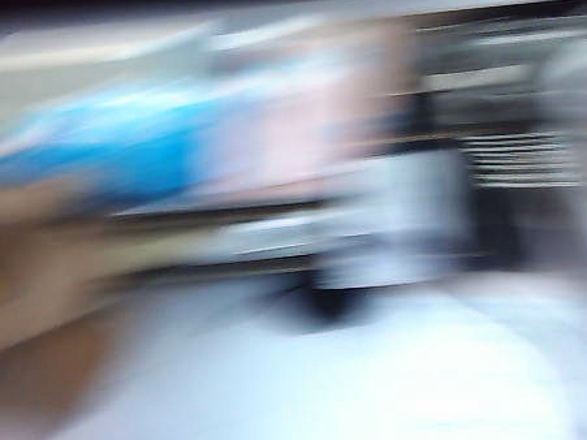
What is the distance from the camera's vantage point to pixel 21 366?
0.487 m

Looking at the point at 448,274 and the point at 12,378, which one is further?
the point at 448,274

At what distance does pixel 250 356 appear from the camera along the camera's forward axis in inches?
21.18

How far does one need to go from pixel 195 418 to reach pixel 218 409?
0.019 meters

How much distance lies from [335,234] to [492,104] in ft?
0.852

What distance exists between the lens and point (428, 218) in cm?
56.5

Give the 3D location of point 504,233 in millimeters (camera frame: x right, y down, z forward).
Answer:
(213, 14, 590)

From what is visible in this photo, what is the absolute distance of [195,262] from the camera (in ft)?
1.999

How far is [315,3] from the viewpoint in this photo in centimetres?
50.2

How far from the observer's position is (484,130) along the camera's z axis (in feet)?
2.115

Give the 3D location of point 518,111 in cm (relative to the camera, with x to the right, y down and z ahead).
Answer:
(26.0, -12.5, 68.2)

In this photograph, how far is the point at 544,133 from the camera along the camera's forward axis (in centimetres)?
68.1

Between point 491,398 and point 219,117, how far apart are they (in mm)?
338

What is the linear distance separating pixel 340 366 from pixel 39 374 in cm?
25.0

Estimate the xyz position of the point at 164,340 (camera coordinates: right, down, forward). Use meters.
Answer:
(-0.123, 0.115, 0.567)

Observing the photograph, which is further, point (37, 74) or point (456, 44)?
point (456, 44)

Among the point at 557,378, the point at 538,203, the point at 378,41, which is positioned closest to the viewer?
the point at 557,378

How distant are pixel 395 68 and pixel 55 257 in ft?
1.161

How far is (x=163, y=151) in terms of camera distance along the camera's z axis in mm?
560

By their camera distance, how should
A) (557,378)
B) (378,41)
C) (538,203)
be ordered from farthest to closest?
(538,203)
(378,41)
(557,378)

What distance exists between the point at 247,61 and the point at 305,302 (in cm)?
23.4

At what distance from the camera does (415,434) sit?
1.486 feet

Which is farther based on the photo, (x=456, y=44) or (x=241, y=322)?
(x=456, y=44)
